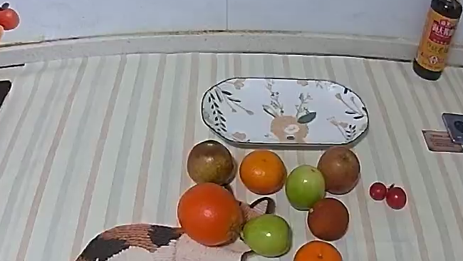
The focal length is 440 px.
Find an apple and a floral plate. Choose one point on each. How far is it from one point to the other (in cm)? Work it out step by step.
Apple: at (306, 182), depth ≈ 56.2 cm
Floral plate: at (246, 111), depth ≈ 71.5 cm
Offset in the image plane ≈ 13.3 cm
Depth offset = 71.5 − 56.2 = 15.3 cm
Distance = √(offset in the image plane² + depth offset²) = √(13.3² + 15.3²) = 20.3 cm
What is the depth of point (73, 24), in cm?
80.1
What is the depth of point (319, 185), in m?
0.565
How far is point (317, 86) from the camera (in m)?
0.723
